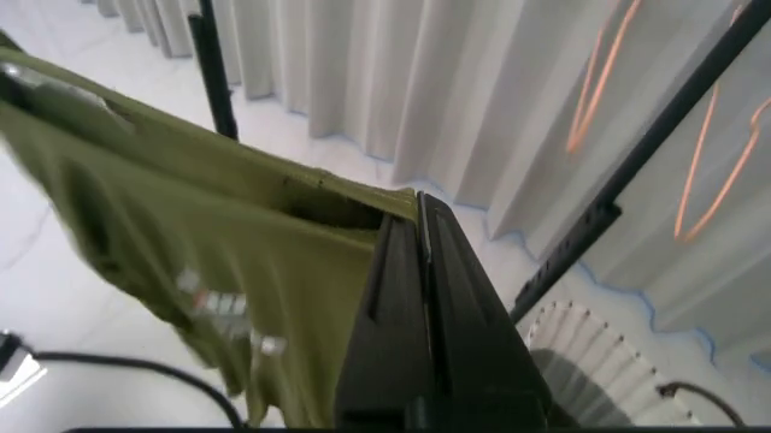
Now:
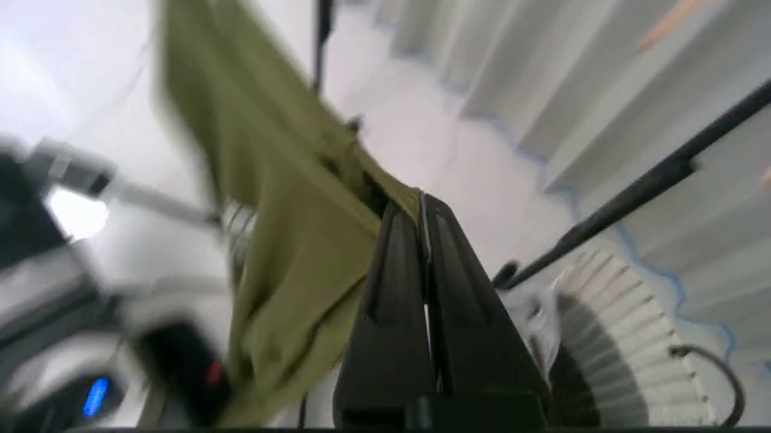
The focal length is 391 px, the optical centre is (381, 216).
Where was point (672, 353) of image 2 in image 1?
[661, 392]
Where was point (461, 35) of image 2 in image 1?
[374, 110]
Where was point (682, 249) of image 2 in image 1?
[635, 265]
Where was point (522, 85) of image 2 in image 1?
[442, 145]
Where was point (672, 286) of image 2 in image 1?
[640, 301]
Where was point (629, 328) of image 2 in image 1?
[612, 374]
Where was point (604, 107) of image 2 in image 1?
[522, 150]
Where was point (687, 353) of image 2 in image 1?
[675, 390]
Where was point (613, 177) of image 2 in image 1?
[551, 211]
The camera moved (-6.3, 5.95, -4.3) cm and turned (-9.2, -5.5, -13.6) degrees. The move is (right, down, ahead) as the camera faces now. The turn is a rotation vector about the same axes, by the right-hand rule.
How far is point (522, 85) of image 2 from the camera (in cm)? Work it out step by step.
Match in image 1: (442, 145)
Lens distortion: small
Without the rotation = (442, 145) rotated by (9.2, 5.5, 13.6) degrees = (508, 98)
Shift in x = 508 - 522 = -14 px
Pixels from centre = 508 - 381 = 127 px
Depth = (focal length · move right - pixels from centre · move ahead) / shift = (391 · (-6.3) - 127 · (-4.3)) / (-14) = (-2463.3 - (-546.1)) / (-14) = -1917.2 / (-14) = 136.9 cm
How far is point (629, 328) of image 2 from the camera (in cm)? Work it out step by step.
Match in image 1: (612, 374)
Lens distortion: small
Without the rotation = (612, 374) rotated by (9.2, 5.5, 13.6) degrees = (612, 365)
Shift in y = 365 - 328 = 37 px
Pixels from centre = 365 - 216 = 149 px
Depth = (focal length · move down - pixels from centre · move ahead) / shift = (391 · 5.95 - 149 · (-4.3)) / 37 = (2326.45 - (-640.7)) / 37 = 2967.15 / 37 = 80.2 cm
